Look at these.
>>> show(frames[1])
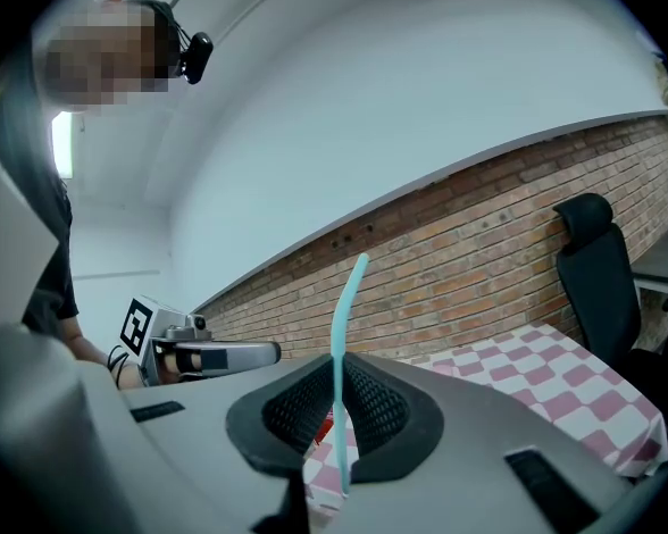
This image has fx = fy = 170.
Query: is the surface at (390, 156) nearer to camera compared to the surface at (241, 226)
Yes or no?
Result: Yes.
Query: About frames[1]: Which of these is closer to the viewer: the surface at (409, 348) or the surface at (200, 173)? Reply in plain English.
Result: Looks like the surface at (409, 348).
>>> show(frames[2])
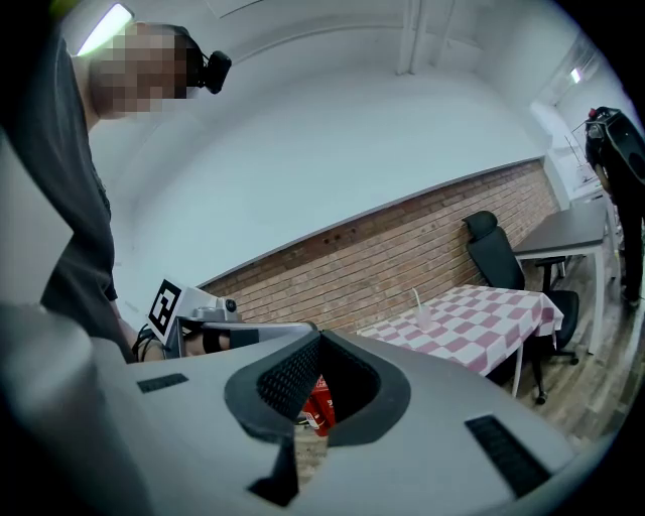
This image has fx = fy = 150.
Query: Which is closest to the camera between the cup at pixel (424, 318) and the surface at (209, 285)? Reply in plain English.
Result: Pretty sure it's the cup at pixel (424, 318).
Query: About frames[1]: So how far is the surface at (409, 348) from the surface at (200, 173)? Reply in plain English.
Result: About 207 centimetres, straight-line.
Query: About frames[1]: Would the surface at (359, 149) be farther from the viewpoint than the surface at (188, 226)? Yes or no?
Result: No.
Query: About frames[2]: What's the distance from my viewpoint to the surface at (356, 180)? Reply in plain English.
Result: It's 87 centimetres away.
